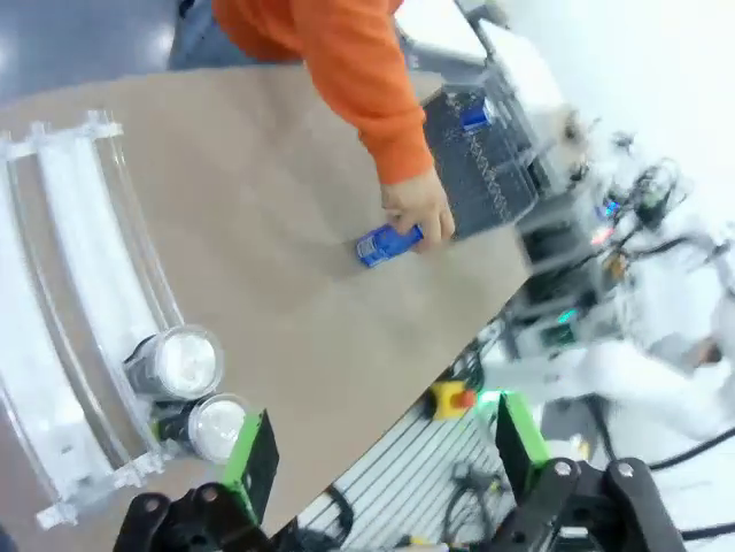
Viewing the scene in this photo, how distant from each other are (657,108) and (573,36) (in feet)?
3.786

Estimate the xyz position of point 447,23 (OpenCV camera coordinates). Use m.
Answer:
(0.251, -0.963, 1.226)

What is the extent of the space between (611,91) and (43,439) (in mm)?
4768

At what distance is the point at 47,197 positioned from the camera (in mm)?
334

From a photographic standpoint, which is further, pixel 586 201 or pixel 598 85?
pixel 598 85

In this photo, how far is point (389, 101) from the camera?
0.458 meters

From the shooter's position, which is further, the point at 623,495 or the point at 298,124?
the point at 298,124

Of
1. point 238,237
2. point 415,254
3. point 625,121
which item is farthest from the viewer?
point 625,121

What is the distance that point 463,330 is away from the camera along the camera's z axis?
80.5 centimetres

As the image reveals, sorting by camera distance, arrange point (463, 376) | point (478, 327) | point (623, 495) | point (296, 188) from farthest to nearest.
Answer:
1. point (463, 376)
2. point (478, 327)
3. point (296, 188)
4. point (623, 495)

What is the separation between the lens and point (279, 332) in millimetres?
514

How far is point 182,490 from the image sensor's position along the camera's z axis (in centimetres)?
37.5

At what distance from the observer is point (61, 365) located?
31.8 centimetres

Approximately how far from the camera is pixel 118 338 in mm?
367

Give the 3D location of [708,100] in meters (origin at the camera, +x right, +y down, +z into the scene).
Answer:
(3.290, -1.954, 2.818)

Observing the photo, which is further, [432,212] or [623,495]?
[432,212]

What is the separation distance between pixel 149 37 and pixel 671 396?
7.289ft

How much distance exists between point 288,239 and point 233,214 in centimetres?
8.6

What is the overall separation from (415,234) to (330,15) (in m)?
0.313

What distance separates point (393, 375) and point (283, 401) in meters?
0.203

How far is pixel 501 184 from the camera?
90.8cm

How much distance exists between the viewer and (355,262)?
638 millimetres

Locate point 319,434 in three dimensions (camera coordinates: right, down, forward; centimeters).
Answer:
(-7.3, 17.7, 51.8)
